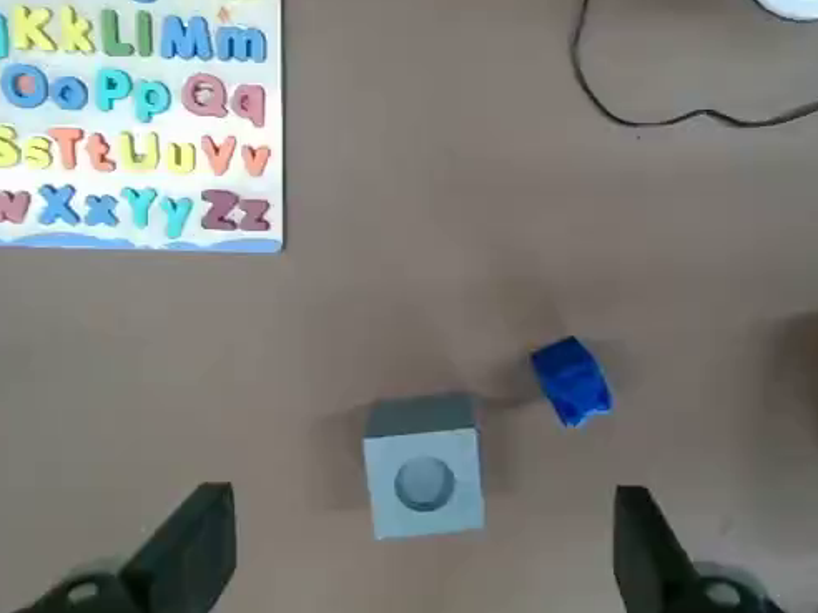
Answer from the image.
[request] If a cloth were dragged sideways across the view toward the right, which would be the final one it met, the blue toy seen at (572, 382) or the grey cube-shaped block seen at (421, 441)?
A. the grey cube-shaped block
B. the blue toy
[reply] B
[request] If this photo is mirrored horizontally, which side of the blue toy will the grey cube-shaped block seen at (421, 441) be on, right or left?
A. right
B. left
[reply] A
